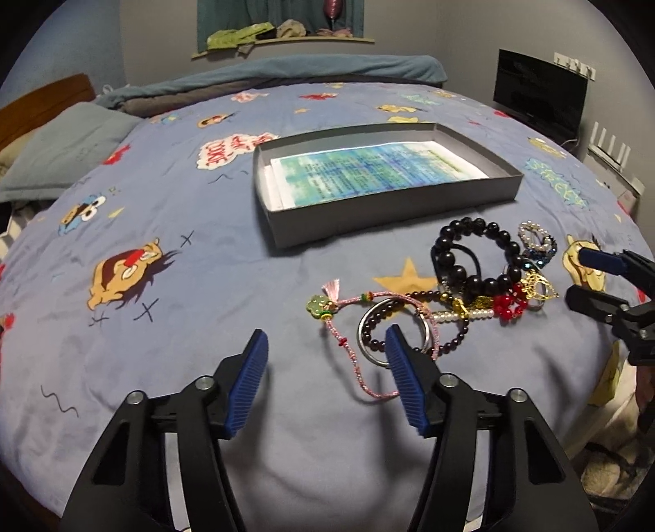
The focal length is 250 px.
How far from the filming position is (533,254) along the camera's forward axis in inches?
7.20

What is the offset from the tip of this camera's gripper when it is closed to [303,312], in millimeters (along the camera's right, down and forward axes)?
(-16, -7, 32)

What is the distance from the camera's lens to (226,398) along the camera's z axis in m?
0.07

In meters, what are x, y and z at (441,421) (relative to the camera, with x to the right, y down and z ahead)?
(0.034, 0.045, 0.059)

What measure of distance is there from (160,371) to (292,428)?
0.297ft

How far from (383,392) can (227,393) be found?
95 millimetres

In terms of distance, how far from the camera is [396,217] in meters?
0.21

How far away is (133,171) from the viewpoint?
360 millimetres

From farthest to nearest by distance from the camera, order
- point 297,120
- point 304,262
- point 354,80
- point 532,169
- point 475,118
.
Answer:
point 354,80 → point 475,118 → point 297,120 → point 532,169 → point 304,262

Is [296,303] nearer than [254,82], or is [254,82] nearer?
[296,303]

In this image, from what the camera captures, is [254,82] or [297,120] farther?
[254,82]

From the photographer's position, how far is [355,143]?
33.9 centimetres

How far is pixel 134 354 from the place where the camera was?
13.1 centimetres

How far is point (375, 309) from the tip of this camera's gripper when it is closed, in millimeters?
47

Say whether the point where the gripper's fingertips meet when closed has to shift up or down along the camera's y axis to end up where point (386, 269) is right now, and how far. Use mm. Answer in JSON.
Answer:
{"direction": "up", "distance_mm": 35}

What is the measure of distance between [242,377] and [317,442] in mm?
68

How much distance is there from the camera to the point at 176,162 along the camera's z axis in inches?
14.35

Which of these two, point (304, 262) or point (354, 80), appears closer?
point (304, 262)

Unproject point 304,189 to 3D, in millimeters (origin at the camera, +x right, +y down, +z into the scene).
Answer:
(-25, -89, 267)

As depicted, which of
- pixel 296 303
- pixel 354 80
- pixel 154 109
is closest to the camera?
pixel 296 303

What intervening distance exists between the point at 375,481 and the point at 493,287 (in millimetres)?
155

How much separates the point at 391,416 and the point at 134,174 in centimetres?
53.0

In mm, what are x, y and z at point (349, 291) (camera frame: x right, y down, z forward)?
(15, 15, 174)

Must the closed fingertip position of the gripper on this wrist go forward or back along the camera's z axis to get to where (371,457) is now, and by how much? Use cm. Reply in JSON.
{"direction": "back", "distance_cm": 2.3}

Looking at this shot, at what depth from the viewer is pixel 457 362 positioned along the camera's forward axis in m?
0.14

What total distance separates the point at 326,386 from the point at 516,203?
11.67 inches

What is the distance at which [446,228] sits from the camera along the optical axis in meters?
0.20
